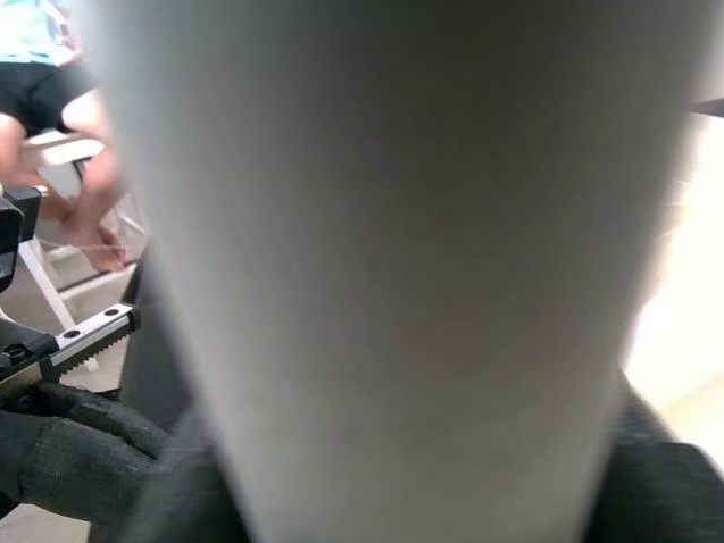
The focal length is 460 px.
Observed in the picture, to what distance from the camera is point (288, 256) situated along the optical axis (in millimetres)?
50

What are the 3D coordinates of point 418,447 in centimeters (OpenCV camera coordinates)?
(0.7, 2.2, 5.8)

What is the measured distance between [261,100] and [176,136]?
0.011m

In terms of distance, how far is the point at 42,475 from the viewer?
16.1 cm

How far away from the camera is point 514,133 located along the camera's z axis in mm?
42

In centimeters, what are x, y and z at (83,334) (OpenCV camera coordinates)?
(-12.5, 2.8, 20.5)

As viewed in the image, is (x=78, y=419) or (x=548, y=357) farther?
(x=78, y=419)

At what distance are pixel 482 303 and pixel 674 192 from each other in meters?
0.024

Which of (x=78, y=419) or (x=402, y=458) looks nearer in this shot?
(x=402, y=458)

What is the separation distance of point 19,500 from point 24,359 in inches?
1.92

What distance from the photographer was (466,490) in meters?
0.061

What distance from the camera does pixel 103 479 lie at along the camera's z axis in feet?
0.543

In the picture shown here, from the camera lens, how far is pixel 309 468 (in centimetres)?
6.3

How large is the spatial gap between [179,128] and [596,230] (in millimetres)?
44

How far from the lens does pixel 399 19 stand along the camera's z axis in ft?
0.129

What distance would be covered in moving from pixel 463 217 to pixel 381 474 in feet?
0.119

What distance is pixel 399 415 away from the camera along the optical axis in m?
0.056

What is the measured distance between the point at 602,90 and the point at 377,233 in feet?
0.081

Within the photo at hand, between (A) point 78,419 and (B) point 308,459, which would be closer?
(B) point 308,459

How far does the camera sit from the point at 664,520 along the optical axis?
0.188ft

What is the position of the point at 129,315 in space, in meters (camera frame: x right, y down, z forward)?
(-0.115, 0.022, 0.226)
